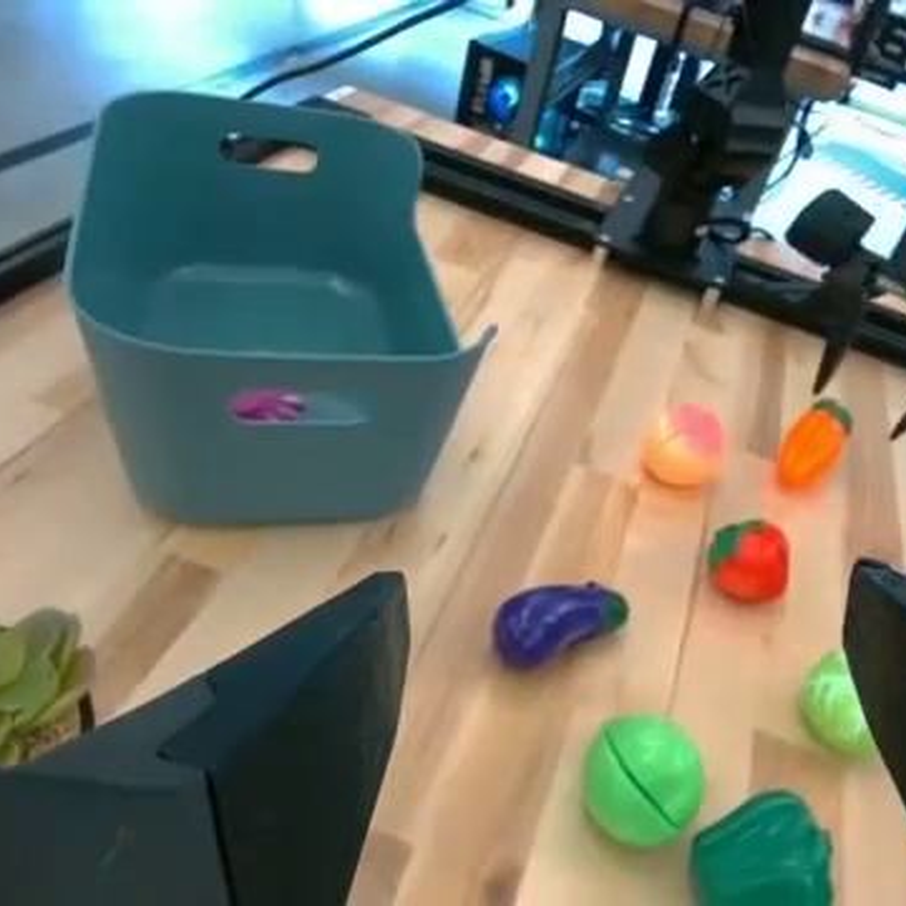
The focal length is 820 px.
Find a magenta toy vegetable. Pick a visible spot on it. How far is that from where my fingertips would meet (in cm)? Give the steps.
Where the fingertips would meet: pixel (622, 604), depth ≈ 11.0 cm
Magenta toy vegetable: pixel (552, 617), depth ≈ 38.4 cm
Ahead = object depth - fingertip depth = 38.4 - 11.0 = 27.4 cm
Right of the fingertips ≈ -0.7 cm
Down from the fingertips ≈ 5.4 cm
Distance = sqrt(ahead^2 + right^2 + down^2) = sqrt(27.4^2 + (-0.7)^2 + 5.4^2) = 27.9 cm
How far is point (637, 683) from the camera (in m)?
0.405
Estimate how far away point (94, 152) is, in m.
0.424
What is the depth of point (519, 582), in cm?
43.3
